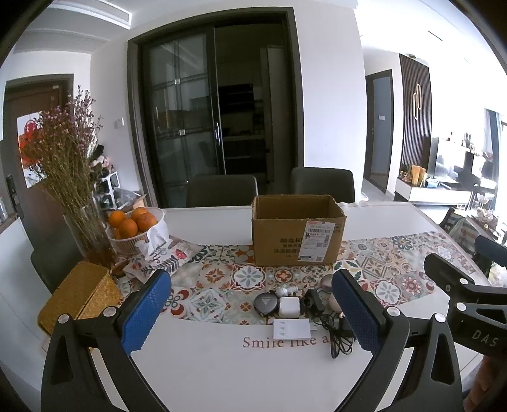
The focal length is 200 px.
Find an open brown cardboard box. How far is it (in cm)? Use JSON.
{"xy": [297, 230], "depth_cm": 46.3}
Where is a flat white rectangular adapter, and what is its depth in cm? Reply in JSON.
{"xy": [292, 329], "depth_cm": 33.4}
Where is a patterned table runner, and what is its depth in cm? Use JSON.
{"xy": [221, 273], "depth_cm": 51.9}
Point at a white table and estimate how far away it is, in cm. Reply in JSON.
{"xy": [221, 374], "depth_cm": 26.8}
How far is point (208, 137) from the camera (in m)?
1.631
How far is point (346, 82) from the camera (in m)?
1.217
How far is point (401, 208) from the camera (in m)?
0.765
